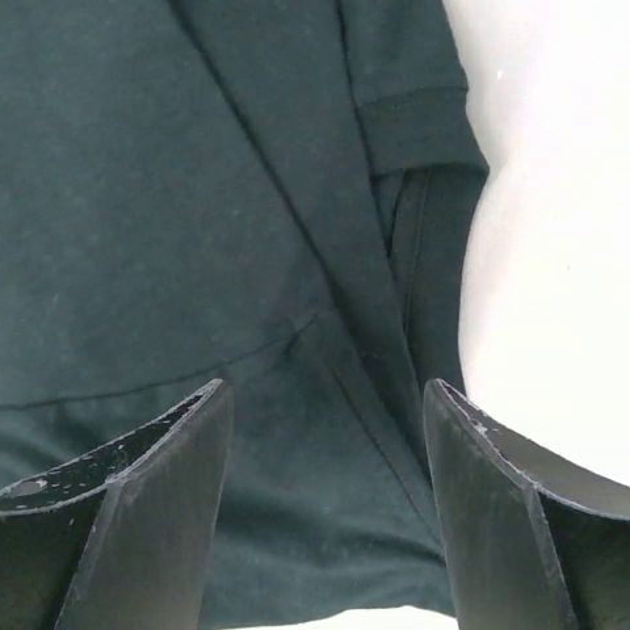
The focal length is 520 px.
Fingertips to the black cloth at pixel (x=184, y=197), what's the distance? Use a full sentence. The distance separating the black cloth at pixel (x=184, y=197) from the fingertips is 7.9 cm.
